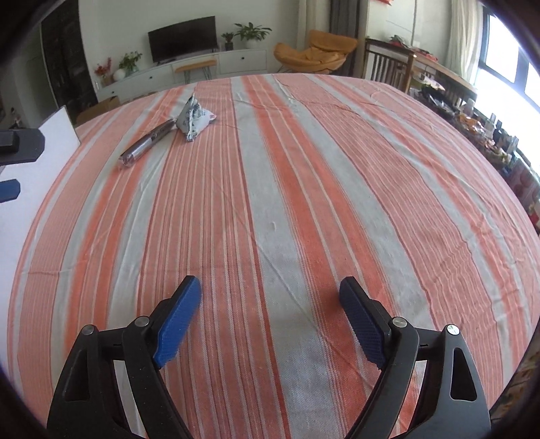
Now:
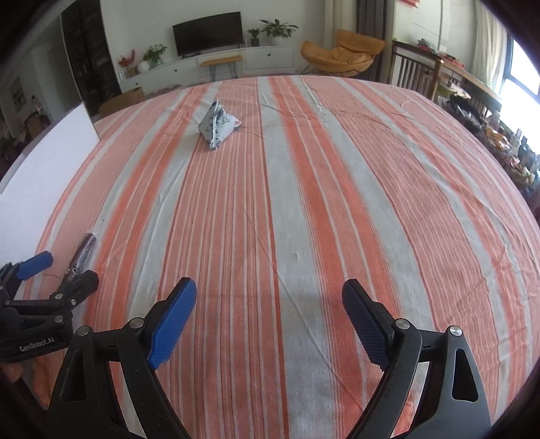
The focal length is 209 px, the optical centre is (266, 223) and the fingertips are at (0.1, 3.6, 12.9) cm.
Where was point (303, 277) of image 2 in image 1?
[281, 244]
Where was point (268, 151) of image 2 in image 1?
[242, 139]
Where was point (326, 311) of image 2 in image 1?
[307, 274]
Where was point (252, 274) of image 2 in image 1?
[231, 244]
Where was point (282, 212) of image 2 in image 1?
[257, 189]
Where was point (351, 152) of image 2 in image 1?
[321, 136]
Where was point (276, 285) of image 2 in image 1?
[256, 253]
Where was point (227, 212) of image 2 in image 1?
[205, 193]
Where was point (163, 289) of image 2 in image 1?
[146, 268]
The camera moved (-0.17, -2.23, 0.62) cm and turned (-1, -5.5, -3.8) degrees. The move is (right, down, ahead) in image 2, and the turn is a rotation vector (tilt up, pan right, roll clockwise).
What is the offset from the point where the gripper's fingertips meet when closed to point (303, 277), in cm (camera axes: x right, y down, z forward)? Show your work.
Match in image 1: (281, 244)
Lens distortion: small
Without the rotation = (281, 244) rotated by (1, 5.5, 3.8) degrees = (300, 242)
Shift in y = 242 − 277 = -35 px
Pixels from centre = 242 − 223 = 19 px
Depth = (focal length × move down − pixels from centre × move ahead) ÷ shift = (209 × (-2.23) − 19 × 0.62) ÷ (-35) = (-466.07 − 11.78) ÷ (-35) = -477.85 ÷ (-35) = 13.7 cm
Right of the camera ≈ 2.5 cm
Down from the camera ≈ 3.7 cm
From the fingertips = (right, down, depth) − fingertips = (2.5, 3.7, 13.7) − (0.1, 3.6, 12.9) = (2.4, 0.1, 0.8) cm
Is that point where the fingertips would close? maybe
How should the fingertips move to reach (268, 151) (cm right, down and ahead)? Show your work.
Match in image 1: (242, 139)
Lens distortion: too large to triangulate
Depth ≈ 21.4 cm
Right of the camera ≈ 0.2 cm
Down from the camera ≈ -7.7 cm
From the fingertips = (right, down, depth) − fingertips = (0.2, -7.7, 21.4) − (0.1, 3.6, 12.9) = (0.1, -11.3, 8.5) cm
Is that point where the fingertips would close? no
